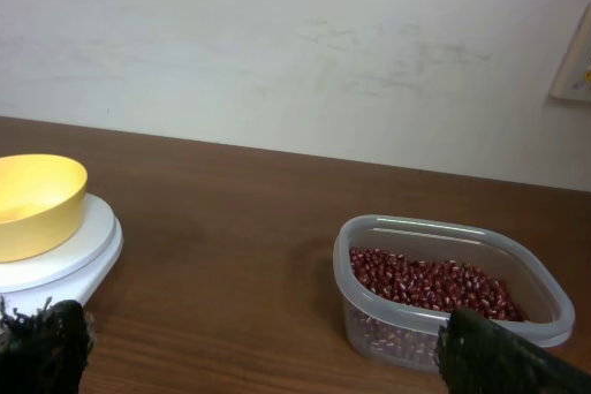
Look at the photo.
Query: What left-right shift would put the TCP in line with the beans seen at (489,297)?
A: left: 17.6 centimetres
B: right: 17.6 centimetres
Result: B
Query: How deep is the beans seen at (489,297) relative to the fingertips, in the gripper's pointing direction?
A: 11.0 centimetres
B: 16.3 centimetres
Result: B
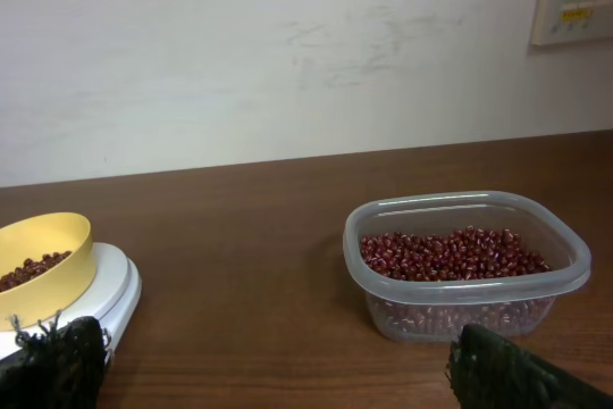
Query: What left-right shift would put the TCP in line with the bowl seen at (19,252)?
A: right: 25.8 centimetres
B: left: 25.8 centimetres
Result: B
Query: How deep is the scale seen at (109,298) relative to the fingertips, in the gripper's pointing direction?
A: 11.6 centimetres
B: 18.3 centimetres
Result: B
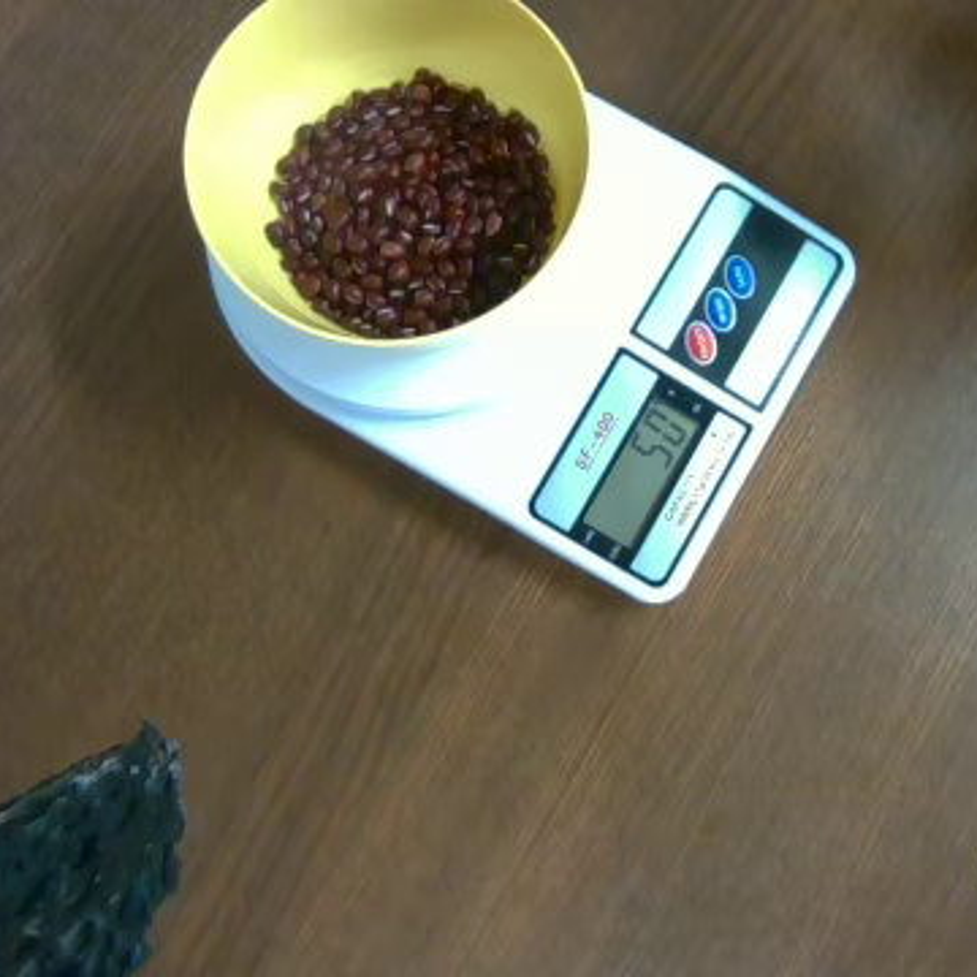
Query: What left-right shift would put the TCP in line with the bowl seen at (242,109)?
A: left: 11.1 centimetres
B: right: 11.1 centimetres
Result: A
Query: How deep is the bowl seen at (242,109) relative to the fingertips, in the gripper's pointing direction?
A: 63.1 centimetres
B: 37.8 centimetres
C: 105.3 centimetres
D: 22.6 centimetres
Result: D
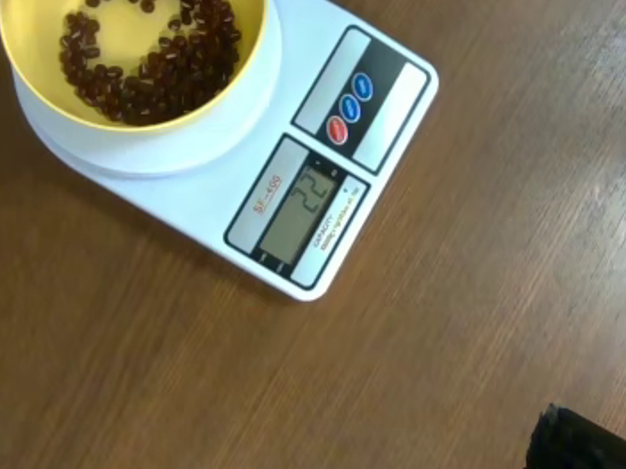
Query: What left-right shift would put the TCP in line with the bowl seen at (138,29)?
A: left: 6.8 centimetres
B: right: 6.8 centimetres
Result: A
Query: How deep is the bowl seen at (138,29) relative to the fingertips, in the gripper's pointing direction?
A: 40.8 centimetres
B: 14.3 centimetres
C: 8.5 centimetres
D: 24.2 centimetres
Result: D
